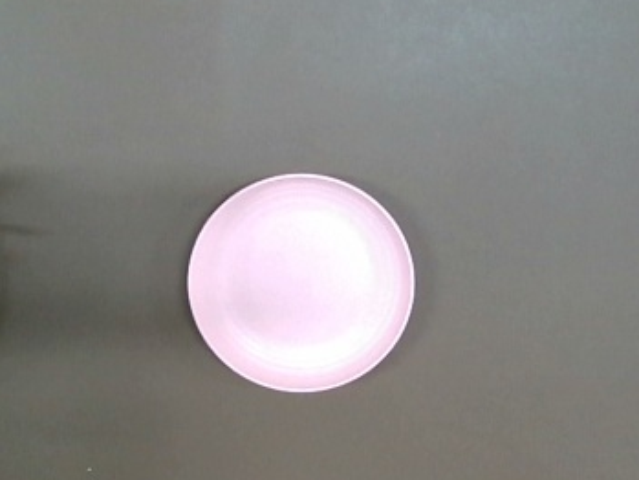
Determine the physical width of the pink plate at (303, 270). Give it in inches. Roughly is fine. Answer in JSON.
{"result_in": 8}
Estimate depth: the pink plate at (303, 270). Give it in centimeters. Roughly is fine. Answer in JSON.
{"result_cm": 63}
